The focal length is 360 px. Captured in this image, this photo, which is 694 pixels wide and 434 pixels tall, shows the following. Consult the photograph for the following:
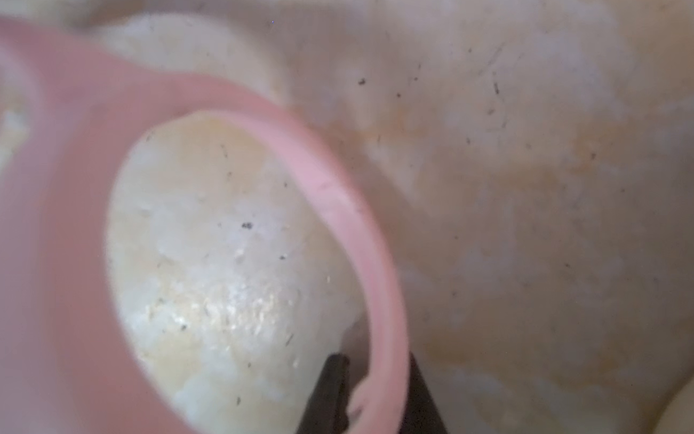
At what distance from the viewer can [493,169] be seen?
3.58 inches

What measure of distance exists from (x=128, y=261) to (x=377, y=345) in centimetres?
7.1

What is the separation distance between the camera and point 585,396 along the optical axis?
4.00 inches

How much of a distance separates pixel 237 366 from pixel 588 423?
10.0cm

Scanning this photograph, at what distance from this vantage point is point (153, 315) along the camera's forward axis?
105 millimetres

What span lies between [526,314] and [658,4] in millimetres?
81

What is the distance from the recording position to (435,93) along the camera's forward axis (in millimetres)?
88

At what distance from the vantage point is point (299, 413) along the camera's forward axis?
10.8 centimetres

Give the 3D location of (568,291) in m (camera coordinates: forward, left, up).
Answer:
(0.095, -0.060, -0.018)

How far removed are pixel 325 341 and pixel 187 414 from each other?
44 mm

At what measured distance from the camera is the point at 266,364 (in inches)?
4.15

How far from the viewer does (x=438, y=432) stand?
71mm

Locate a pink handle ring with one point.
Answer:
(17, 281)

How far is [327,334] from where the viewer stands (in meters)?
0.103

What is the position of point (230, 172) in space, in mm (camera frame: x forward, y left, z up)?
(96, 30, 12)

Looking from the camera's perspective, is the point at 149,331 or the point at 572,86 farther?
the point at 149,331
